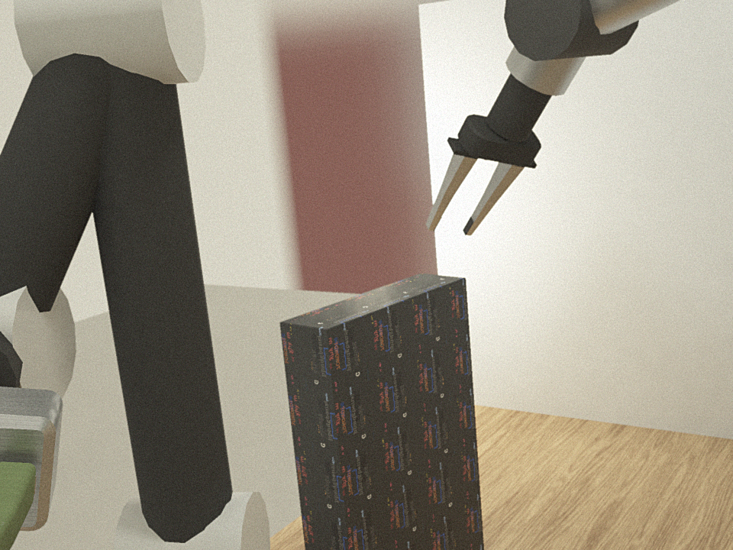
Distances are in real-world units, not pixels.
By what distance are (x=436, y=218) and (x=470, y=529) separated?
322 mm

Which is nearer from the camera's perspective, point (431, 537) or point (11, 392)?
point (11, 392)

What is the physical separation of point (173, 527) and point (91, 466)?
10.576ft

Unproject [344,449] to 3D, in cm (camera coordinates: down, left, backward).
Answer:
(14.5, 1.8, -74.7)

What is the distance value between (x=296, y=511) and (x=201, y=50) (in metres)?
2.669

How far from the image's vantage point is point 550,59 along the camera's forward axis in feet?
2.674

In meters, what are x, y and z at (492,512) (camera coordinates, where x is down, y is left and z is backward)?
(0.270, -0.143, -1.015)

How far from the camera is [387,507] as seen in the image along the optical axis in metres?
0.795

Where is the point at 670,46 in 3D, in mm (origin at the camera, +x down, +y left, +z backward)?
(-276, -368, -1084)

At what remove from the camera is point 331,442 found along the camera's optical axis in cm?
74.5

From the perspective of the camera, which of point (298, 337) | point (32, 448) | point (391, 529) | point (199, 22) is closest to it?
point (32, 448)

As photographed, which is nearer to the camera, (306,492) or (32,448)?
(32,448)

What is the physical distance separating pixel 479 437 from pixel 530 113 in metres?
0.527

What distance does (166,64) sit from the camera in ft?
1.705

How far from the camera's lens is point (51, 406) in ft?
1.365

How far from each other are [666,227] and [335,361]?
0.588 m

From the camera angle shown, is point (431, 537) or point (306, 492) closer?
point (306, 492)

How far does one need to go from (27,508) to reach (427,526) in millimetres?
518

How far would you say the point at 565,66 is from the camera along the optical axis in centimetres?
82.0

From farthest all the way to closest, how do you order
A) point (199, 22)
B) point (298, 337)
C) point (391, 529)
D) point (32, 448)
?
point (391, 529) → point (298, 337) → point (199, 22) → point (32, 448)

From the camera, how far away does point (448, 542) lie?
34.25 inches

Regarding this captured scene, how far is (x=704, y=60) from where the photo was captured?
3.501 feet

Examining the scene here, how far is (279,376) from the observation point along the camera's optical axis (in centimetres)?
452.3
